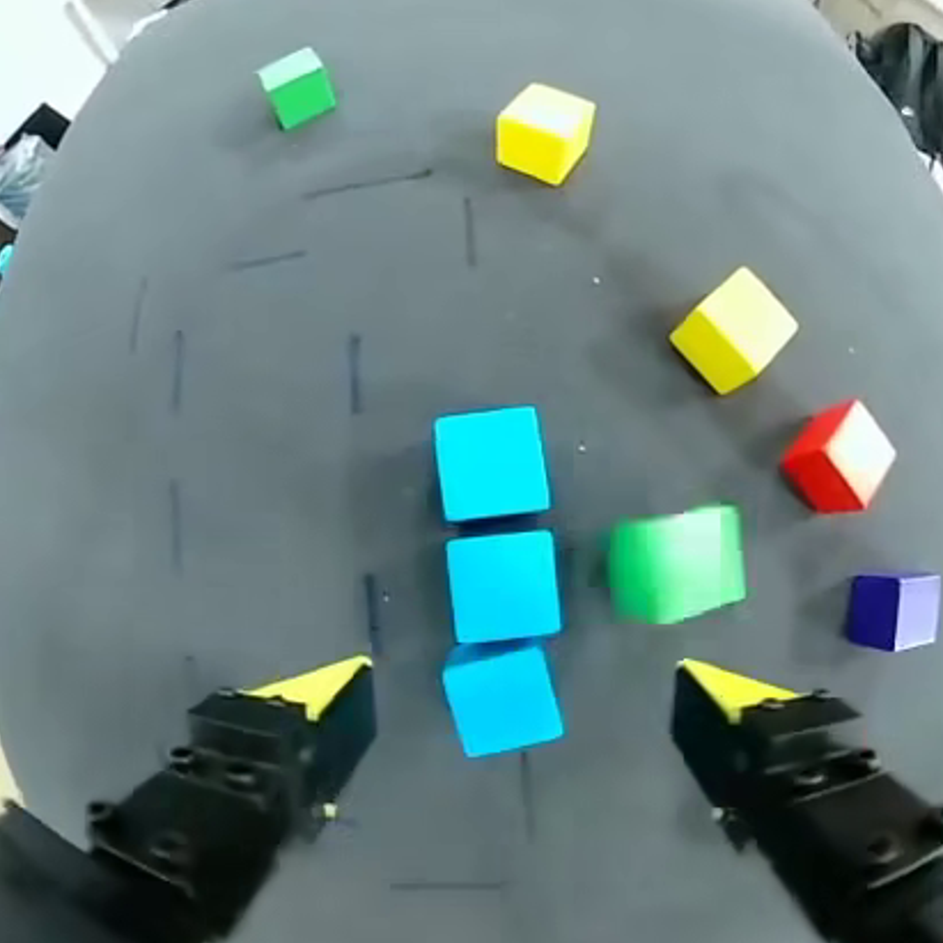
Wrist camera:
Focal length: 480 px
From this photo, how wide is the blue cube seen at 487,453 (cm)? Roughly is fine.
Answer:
3 cm
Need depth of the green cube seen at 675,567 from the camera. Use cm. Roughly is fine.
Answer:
13 cm
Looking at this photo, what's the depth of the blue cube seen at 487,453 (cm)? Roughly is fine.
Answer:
14 cm
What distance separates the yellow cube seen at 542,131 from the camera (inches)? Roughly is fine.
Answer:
6 in
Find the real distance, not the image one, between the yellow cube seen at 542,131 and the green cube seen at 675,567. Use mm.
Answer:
164 mm
